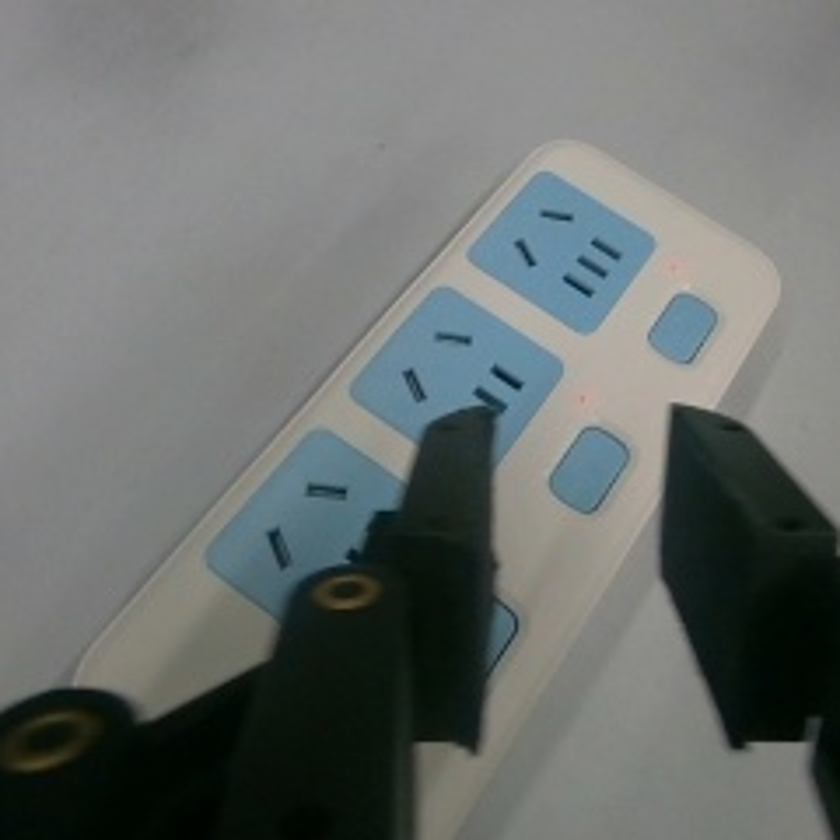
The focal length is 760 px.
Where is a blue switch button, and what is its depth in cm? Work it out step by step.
Position in the image: (596, 460)
Opposite edges: (565, 453), (614, 486)
Apparent size = sqrt((614 - 565)^2 + (486 - 453)^2) = 59 px
Physical size ≈ 1.2 cm
Distance from the camera = focal length * physical size / apparent size = 760 * 1.2 / 59 = 15.5 cm
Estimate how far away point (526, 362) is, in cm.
16.1
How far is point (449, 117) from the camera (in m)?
0.222
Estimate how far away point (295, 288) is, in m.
0.194
